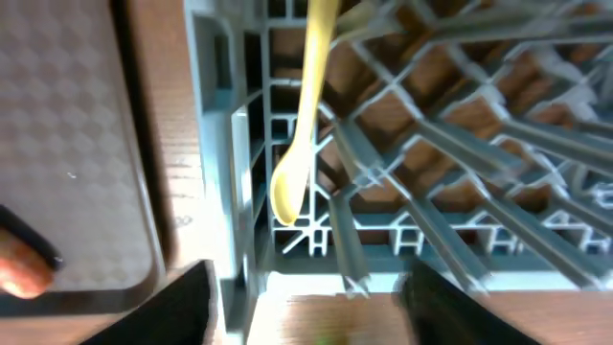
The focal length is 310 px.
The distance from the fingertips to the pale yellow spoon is nine centimetres.
